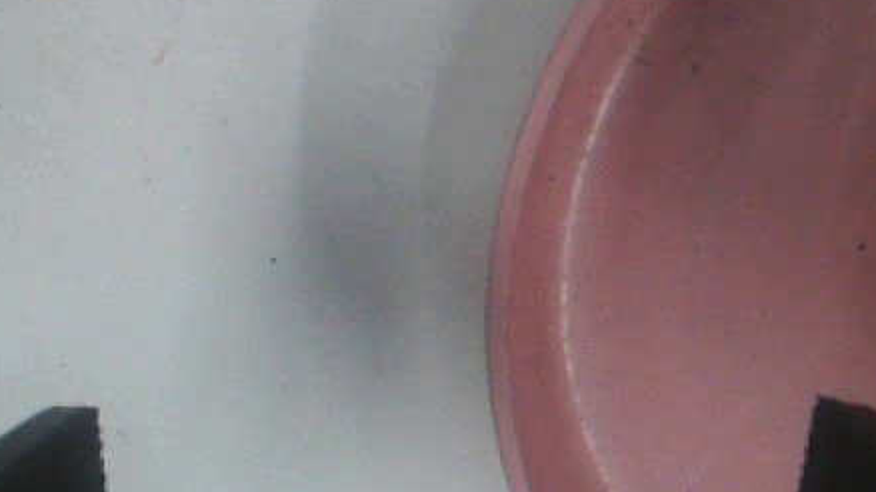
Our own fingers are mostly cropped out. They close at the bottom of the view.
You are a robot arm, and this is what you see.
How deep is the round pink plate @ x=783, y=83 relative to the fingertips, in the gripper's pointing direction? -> About 8.2 cm along the axis.
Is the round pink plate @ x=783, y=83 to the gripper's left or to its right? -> I'm going with right.
